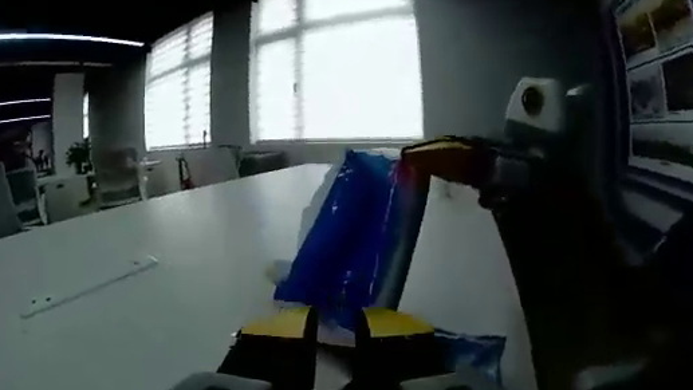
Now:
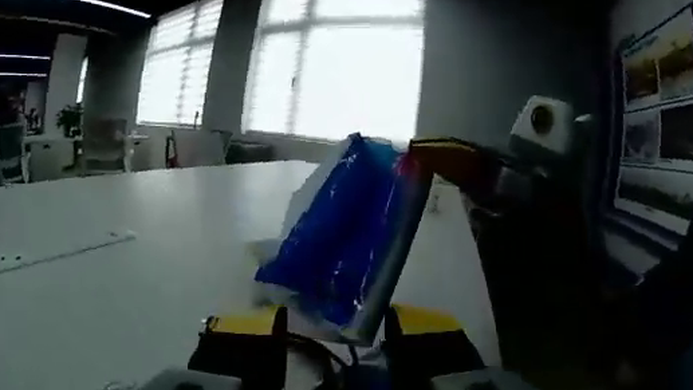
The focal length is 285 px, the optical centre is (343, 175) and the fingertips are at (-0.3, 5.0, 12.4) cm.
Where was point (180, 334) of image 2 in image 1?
[209, 349]
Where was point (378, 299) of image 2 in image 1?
[387, 302]
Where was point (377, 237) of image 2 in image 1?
[380, 245]
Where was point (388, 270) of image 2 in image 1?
[394, 274]
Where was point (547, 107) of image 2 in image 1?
[537, 88]
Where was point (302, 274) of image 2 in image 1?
[313, 288]
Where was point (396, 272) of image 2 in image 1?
[402, 275]
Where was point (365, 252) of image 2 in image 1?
[370, 260]
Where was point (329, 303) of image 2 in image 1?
[341, 311]
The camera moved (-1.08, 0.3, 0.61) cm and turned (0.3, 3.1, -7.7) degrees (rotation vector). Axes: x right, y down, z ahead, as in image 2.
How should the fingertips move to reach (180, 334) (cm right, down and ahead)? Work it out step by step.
Match in image 1: (209, 349)
Lens distortion: too large to triangulate
Depth by eye ~ 21.9 cm
Right of the camera ~ -16.5 cm
Down from the camera ~ 15.9 cm
From the fingertips = (right, down, depth) - fingertips = (-16.5, 15.9, 21.9) - (-0.3, 5.0, 12.4) = (-16.2, 10.9, 9.5) cm
Between the fingers? no
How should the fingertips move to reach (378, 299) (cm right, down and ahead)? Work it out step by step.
Match in image 1: (387, 302)
Lens distortion: small
With the camera's turn undone = (387, 302) rotated by (-0.3, -3.1, 7.7) degrees = (354, 307)
Shift in x = 354 - 378 = -24 px
Pixels from centre = 354 - 343 = 11 px
Depth = (focal length * move right - pixels from centre * move ahead) / shift = (285 * (-1.08) - 11 * 0.61) / (-24) = (-307.8 - 6.71) / (-24) = -314.51 / (-24) = 13.1 cm
Right of the camera ~ 1.7 cm
Down from the camera ~ 6.1 cm
From the fingertips = (right, down, depth) - fingertips = (1.7, 6.1, 13.1) - (-0.3, 5.0, 12.4) = (2.0, 1.1, 0.7) cm
Between the fingers? maybe
